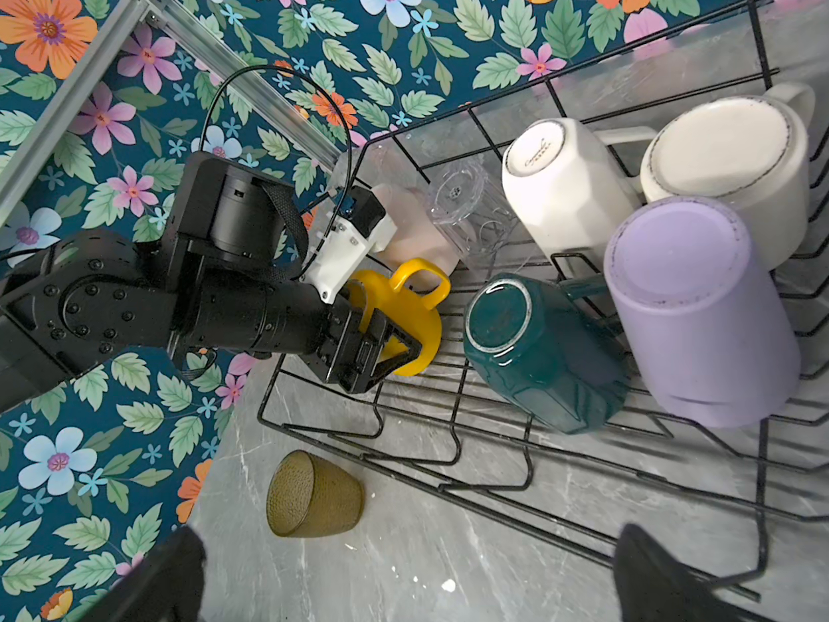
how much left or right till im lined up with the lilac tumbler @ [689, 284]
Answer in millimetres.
Right: 129 millimetres.
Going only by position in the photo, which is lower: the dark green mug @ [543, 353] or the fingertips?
The fingertips.
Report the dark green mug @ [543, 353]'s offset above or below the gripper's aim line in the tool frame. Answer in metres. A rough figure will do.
Down: 0.06 metres.
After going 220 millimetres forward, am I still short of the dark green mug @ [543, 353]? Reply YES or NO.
NO.
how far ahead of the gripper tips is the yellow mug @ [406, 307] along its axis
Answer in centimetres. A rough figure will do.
32 centimetres.
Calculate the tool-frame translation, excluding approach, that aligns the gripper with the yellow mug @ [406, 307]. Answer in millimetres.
Right: 9 millimetres and down: 114 millimetres.
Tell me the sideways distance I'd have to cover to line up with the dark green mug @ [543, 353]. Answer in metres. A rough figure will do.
Right: 0.09 metres.
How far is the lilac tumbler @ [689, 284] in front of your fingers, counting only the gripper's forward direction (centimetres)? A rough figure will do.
12 centimetres.
